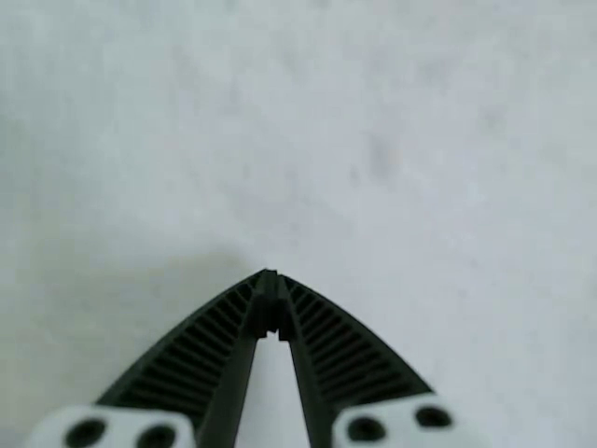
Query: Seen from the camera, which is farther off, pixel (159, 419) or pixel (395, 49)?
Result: pixel (395, 49)
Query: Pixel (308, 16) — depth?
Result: 0.156 m
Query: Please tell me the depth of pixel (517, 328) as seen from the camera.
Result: 0.139 m
